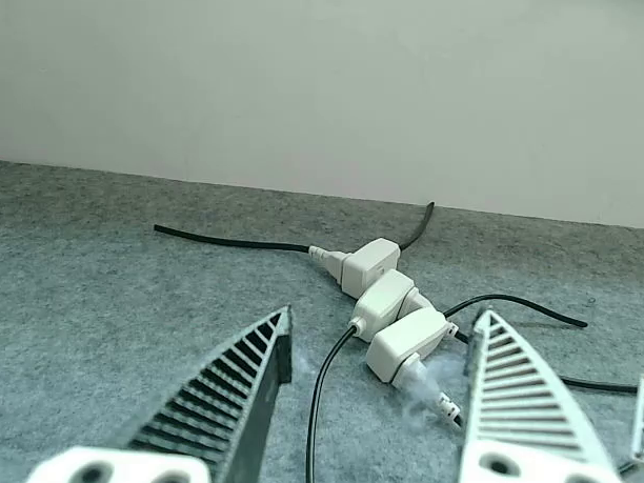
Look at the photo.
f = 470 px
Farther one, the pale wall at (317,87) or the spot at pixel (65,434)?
The pale wall at (317,87)
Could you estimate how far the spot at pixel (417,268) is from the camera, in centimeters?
Around 38.6 centimeters
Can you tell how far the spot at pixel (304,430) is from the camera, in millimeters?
Around 245 millimeters
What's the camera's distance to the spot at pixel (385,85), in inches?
Around 16.7 inches
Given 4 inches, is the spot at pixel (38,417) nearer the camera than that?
No
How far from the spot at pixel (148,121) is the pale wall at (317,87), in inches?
Around 6.3 inches
